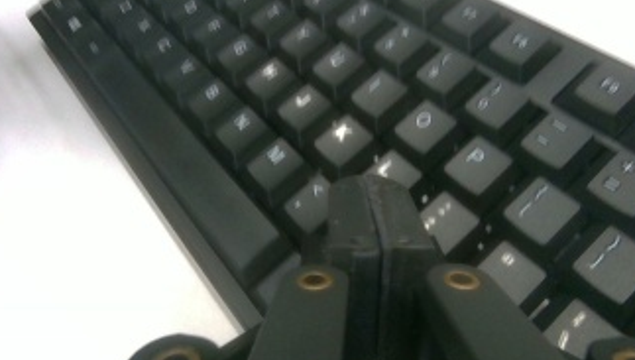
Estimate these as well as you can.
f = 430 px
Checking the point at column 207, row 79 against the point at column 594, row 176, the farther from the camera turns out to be the point at column 207, row 79.
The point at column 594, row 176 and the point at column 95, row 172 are 169 millimetres apart.
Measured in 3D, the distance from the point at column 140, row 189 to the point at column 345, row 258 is 112 millimetres.
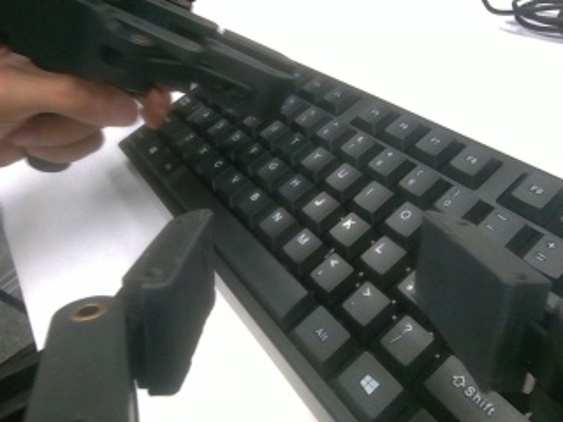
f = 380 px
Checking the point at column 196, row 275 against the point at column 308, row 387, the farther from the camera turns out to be the point at column 308, row 387.
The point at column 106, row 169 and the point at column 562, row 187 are 268 millimetres apart.
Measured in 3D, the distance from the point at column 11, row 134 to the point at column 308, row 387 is 192 millimetres.
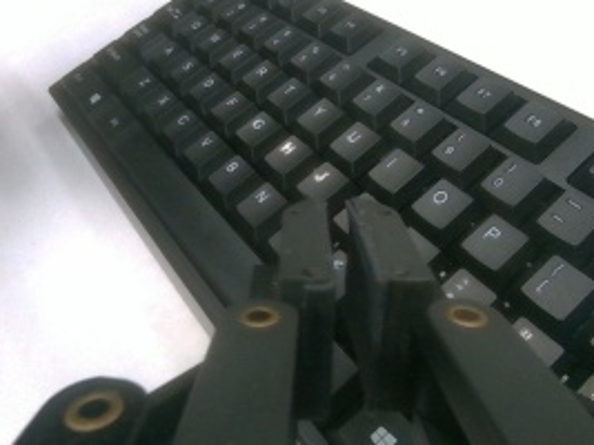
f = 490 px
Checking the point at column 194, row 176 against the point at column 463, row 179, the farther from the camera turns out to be the point at column 194, row 176.
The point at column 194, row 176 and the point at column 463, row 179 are 96 millimetres apart.
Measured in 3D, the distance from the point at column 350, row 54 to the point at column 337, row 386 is 129 millimetres.
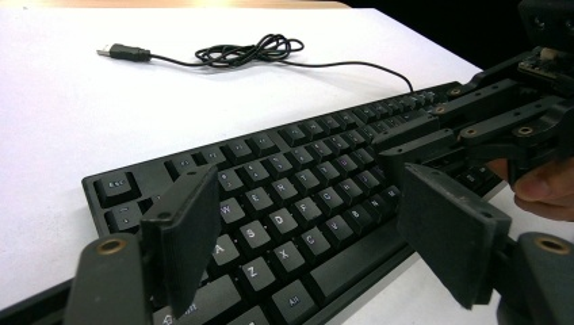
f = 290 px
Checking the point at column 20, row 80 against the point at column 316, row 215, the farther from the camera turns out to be the point at column 20, row 80.
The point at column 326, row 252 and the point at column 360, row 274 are 21 millimetres apart.
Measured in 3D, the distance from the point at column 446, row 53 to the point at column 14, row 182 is 603 millimetres.
